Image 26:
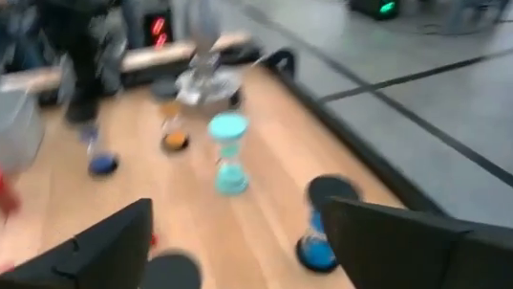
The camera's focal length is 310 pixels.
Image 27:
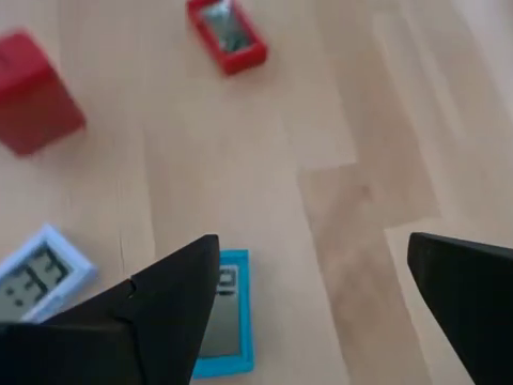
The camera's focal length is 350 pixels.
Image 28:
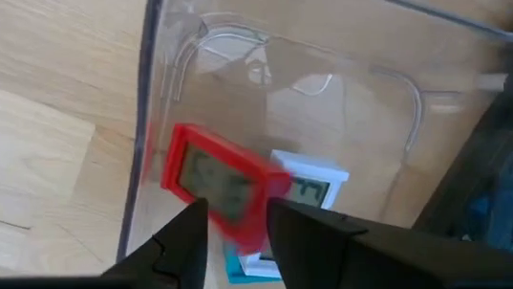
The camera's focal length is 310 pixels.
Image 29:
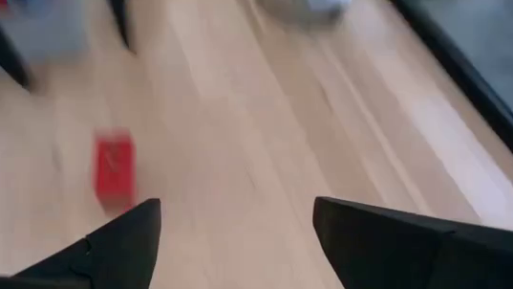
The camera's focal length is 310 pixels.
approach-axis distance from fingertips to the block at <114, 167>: 10.2 cm
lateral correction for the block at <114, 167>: Left
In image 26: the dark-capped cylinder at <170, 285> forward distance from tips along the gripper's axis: 7.7 cm
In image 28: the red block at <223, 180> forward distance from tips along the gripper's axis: 2.9 cm
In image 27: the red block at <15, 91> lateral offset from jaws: Left by 14.2 cm
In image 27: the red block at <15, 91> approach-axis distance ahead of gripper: 7.8 cm
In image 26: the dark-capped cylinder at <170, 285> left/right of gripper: Left
